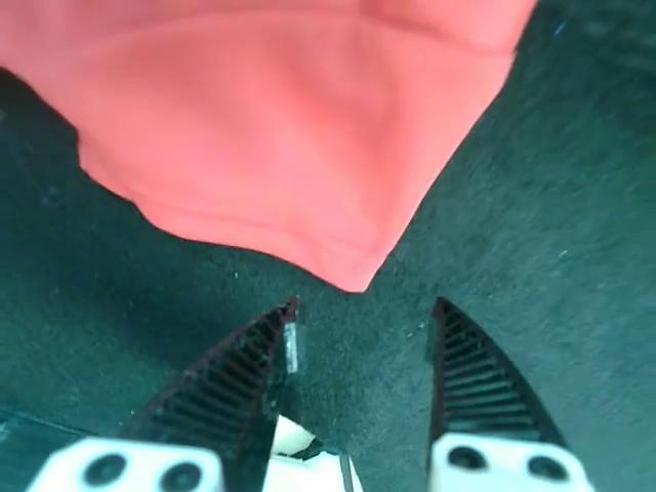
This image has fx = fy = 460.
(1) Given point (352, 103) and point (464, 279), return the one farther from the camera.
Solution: Point (464, 279)
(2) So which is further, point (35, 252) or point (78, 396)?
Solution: Point (78, 396)
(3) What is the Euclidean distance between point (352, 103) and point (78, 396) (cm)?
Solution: ~19.4 cm
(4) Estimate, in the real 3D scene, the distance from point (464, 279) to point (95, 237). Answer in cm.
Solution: ~14.9 cm
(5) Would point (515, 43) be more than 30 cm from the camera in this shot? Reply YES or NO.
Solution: NO
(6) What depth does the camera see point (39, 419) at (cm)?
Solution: ~23.6 cm
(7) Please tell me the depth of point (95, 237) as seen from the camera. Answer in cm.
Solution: ~18.5 cm
